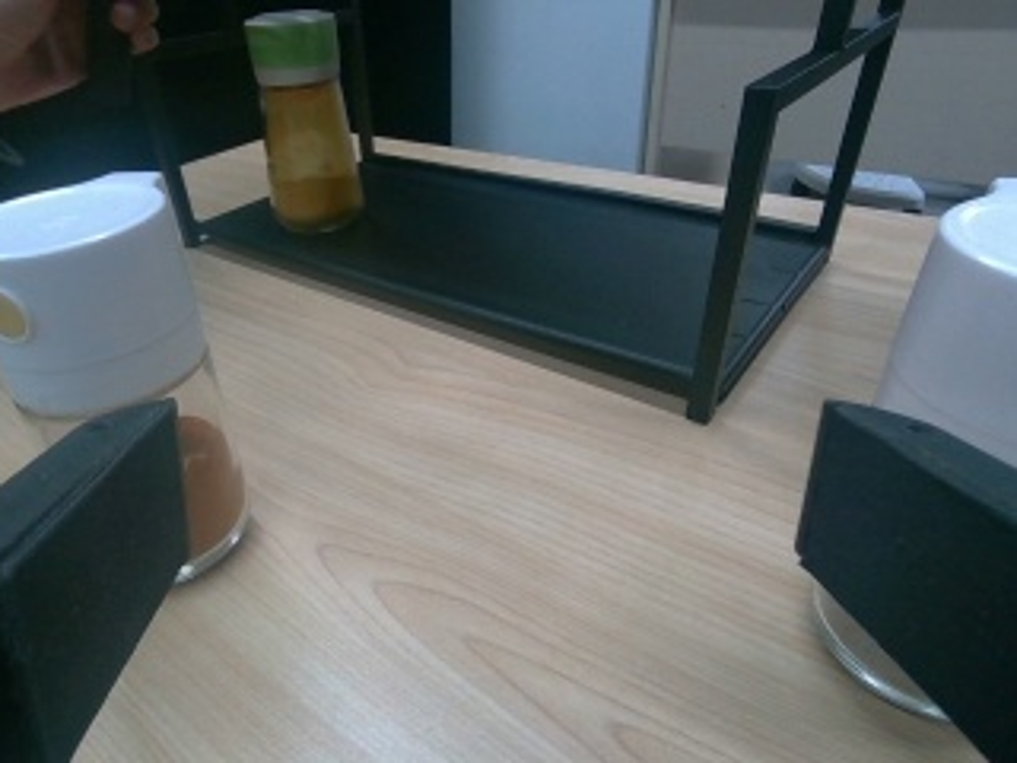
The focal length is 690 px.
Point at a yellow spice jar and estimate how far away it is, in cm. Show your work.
Position in the image: (303, 122)
Edges: (265, 126), (344, 115)
Size in the image = √((344 - 265)² + (126 - 115)²) = 80 px
Real size ≈ 5.6 cm
Depth = focal length · real size / size in the image = 690 · 5.6 / 80 = 48.3 cm
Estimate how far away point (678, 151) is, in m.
1.707
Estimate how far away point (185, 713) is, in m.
0.206
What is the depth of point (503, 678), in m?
0.207
